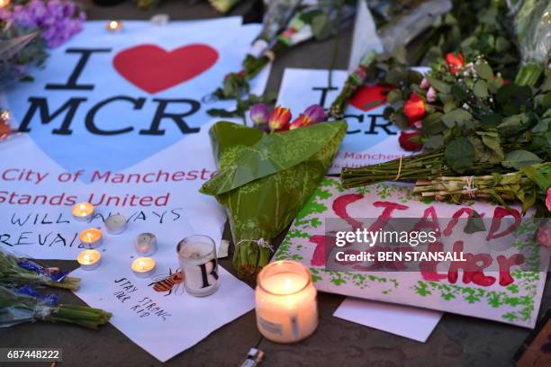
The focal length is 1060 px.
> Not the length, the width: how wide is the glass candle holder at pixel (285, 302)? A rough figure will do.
0.1 m
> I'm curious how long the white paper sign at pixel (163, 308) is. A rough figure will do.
0.3 m
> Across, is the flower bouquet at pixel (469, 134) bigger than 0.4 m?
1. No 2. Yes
1
